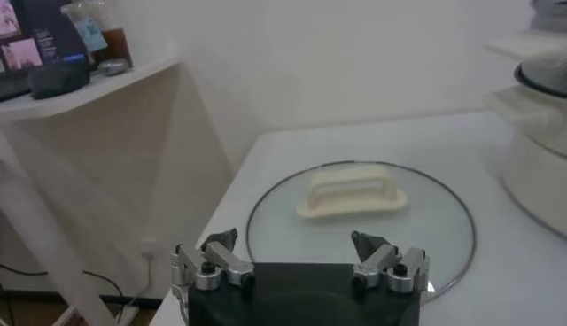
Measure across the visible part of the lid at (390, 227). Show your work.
Physical span ≈ 28.8 cm
Opposite edges: (262, 198), (475, 247)
Span in the image = √((475 − 262)² + (247 − 198)²) = 219 px
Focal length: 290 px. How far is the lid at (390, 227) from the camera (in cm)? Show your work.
Distance = focal length × physical span / span in the image = 290 × 28.8 / 219 = 38.1 cm
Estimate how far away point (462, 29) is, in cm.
54.0
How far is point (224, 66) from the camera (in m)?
0.656
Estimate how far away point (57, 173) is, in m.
0.910
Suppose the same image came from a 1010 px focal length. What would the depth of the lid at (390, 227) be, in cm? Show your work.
Distance = focal length × physical span / span in the image = 1010 × 28.8 / 219 = 132.8 cm
